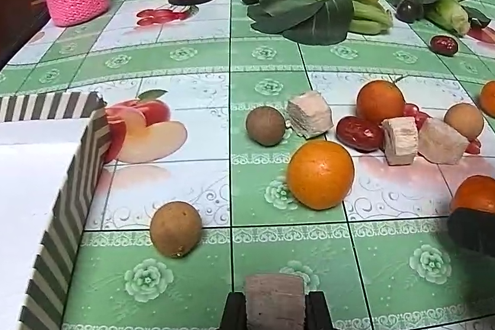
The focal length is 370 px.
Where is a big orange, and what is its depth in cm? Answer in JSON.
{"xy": [320, 174], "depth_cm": 16.7}
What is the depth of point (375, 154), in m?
0.212
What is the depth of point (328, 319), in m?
0.100
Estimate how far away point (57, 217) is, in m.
0.133
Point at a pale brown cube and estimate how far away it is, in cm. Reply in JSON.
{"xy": [275, 312], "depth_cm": 10.3}
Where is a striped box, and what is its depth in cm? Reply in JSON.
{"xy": [55, 259], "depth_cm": 13.1}
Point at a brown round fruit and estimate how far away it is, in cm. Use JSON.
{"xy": [175, 229], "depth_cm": 15.2}
